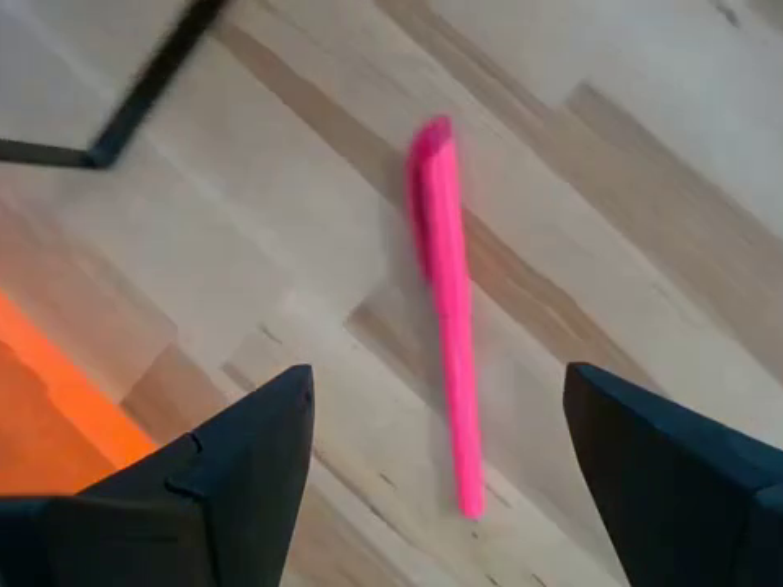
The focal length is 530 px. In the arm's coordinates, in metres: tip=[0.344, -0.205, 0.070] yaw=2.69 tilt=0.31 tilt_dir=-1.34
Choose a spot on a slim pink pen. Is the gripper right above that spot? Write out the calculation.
Slim pink pen: at (447, 310)
Where the gripper would land: (469, 324)
Offset right in the picture ≈ -0.008 m
Offset up in the picture ≈ 0.005 m
Picture right, in the arm's axes = (cos(yaw), sin(yaw)) = (cos(2.69), sin(2.69)) = (-0.900, 0.436)
Picture up, in the arm's axes = (-sin(yaw), cos(yaw)) = (-0.436, -0.900)
Move = offset right × picture right + offset up × picture up = -0.008 × (-0.900, 0.436) + 0.005 × (-0.436, -0.900) = (0.005, -0.008) m
New position = tip + move = (0.344, -0.205) + (0.005, -0.008) = (0.349, -0.213) m
Distance to move = √(0.005² + (-0.008)²) = 0.009 m
Lined up (within 0.02 m)? 0.009 < 0.02, so yes
